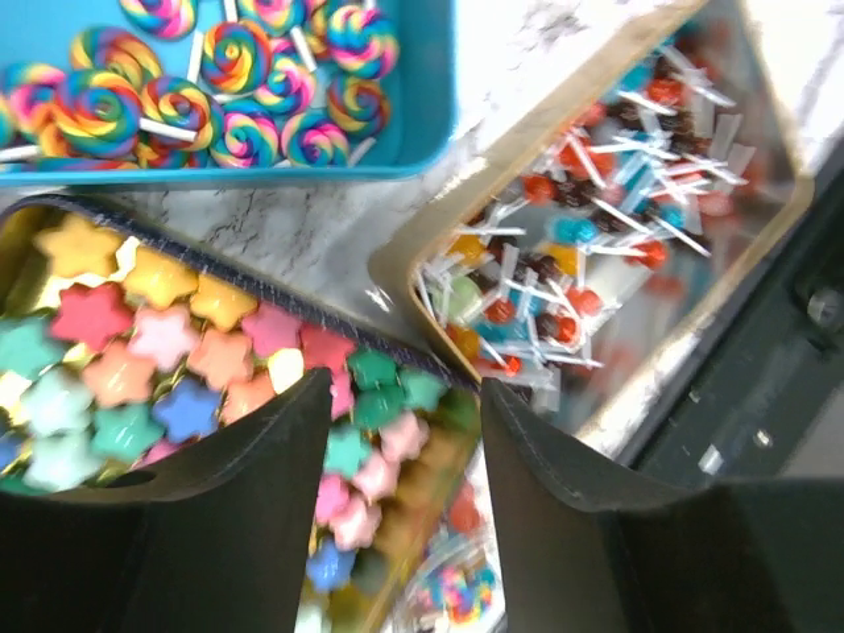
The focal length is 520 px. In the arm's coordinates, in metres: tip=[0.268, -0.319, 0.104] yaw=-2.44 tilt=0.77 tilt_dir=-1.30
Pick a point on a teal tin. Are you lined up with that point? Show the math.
Teal tin: pixel (40, 29)
Where the gripper would land, going straight down: (348, 341)
Offset right in the image ≈ -0.094 m
Offset up in the image ≈ 0.108 m
Image right, in the arm's axes = (cos(yaw), sin(yaw)) = (cos(-2.44), sin(-2.44)) = (-0.764, -0.645)
Image up, in the arm's axes = (-sin(yaw), cos(yaw)) = (0.645, -0.764)
Move = offset right · image right + offset up · image up = -0.094 · (-0.764, -0.645) + 0.108 · (0.645, -0.764) = (0.141, -0.022) m
Target = tip + move = (0.268, -0.319) + (0.141, -0.022) = (0.409, -0.341) m
Distance to move = √(0.141² + (-0.022)²) = 0.143 m
Lined up (within 0.02 m)? 0.143 ≥ 0.02, so no
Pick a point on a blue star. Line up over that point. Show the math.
Blue star: pixel (186, 412)
Where the gripper would land, going straight down: (348, 341)
Offset right in the image ≈ -0.061 m
Offset up in the image ≈ -0.021 m
Image right, in the arm's axes = (cos(yaw), sin(yaw)) = (cos(-2.44), sin(-2.44)) = (-0.764, -0.645)
Image up, in the arm's axes = (-sin(yaw), cos(yaw)) = (0.645, -0.764)
Move = offset right · image right + offset up · image up = -0.061 · (-0.764, -0.645) + (-0.021) · (0.645, -0.764) = (0.033, 0.055) m
Target = tip + move = (0.268, -0.319) + (0.033, 0.055) = (0.301, -0.264) m
Distance to move = √(0.033² + 0.055²) = 0.064 m
Lined up already (within 0.02 m)? 0.064 ≥ 0.02, so no
